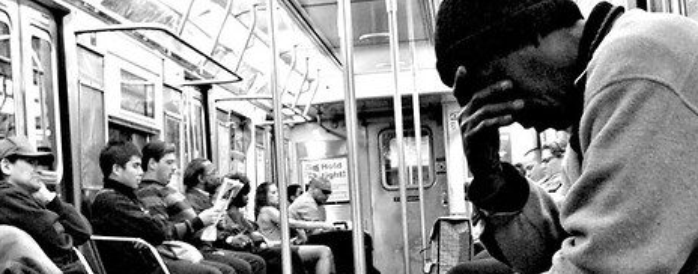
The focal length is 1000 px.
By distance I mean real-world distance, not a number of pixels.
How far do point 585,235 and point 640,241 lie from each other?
2.6 inches

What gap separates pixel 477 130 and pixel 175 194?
488 cm

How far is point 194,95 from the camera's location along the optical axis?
8503 millimetres

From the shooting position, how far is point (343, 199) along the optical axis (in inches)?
530

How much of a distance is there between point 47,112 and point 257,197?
388 cm

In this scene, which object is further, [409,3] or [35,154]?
[409,3]

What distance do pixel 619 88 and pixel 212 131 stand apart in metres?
7.71

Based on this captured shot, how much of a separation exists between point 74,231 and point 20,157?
43cm

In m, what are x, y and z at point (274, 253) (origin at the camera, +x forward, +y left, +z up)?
(7.27, 0.55, -0.85)

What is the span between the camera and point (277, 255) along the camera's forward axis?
7.27m

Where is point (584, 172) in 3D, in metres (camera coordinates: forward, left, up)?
(1.25, -0.29, -0.04)

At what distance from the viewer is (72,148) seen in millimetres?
5648

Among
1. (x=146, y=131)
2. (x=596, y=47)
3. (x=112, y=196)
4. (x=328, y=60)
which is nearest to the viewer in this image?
(x=596, y=47)

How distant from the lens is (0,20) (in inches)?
194

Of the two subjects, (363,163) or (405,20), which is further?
(363,163)

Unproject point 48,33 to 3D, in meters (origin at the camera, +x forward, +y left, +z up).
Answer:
(5.58, 1.71, 0.59)

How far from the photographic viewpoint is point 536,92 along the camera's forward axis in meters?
1.41

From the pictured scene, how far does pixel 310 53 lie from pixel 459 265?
8783 millimetres

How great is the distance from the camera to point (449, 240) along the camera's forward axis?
5.15m

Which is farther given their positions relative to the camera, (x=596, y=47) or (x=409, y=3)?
(x=409, y=3)

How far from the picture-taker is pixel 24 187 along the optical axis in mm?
4179

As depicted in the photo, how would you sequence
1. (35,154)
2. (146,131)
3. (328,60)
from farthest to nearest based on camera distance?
(328,60), (146,131), (35,154)

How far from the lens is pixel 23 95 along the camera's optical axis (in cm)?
509
